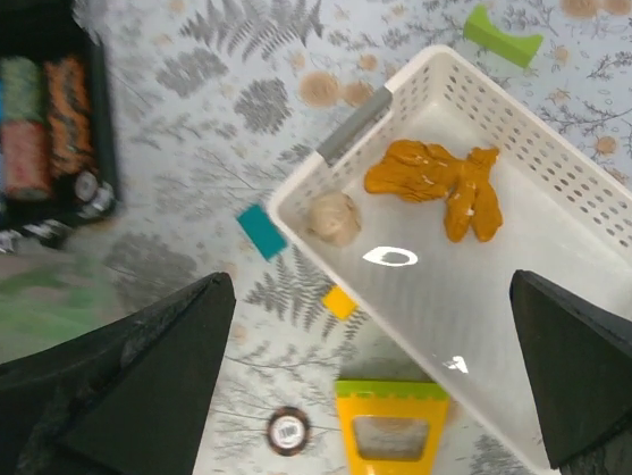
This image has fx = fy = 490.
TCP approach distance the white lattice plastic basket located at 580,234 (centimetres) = 20.1
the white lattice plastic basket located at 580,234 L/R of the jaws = right
